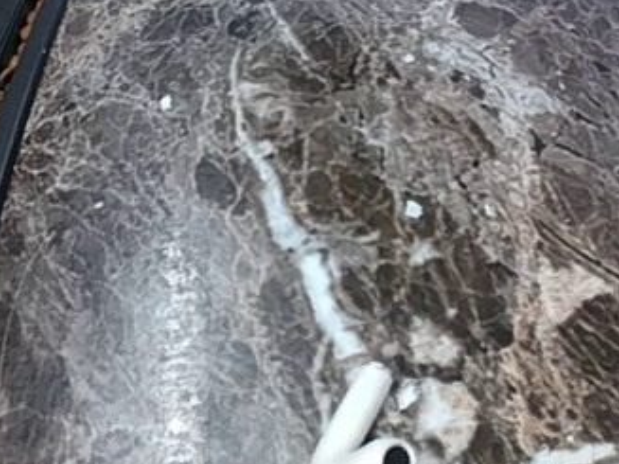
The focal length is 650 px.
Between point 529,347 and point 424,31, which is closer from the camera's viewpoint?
point 529,347

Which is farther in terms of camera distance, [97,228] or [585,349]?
[97,228]

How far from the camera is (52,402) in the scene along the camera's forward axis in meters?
0.120

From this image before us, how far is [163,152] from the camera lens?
15.3cm

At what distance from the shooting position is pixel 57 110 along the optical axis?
6.59 inches

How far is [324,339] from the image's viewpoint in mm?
121

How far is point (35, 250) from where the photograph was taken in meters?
0.141

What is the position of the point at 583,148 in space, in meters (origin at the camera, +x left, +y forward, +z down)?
(-0.062, 0.138, -0.018)

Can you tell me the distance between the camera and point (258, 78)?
163 mm

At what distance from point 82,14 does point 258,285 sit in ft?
0.394

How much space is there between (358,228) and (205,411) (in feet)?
0.158

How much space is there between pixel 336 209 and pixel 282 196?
12mm

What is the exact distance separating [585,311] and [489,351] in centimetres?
2.1

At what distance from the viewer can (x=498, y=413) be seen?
108mm

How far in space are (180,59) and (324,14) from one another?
1.67 inches

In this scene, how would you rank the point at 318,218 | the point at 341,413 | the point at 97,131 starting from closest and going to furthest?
the point at 341,413, the point at 318,218, the point at 97,131

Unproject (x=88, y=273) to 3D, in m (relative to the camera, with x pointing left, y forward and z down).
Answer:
(0.048, 0.136, 0.010)

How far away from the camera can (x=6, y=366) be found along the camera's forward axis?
125 millimetres

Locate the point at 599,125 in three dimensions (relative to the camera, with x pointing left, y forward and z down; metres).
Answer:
(-0.068, 0.140, -0.024)

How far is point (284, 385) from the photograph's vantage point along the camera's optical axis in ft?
0.382

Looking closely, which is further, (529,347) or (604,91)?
(604,91)

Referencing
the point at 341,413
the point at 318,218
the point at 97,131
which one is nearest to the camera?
the point at 341,413

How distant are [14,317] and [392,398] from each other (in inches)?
3.23
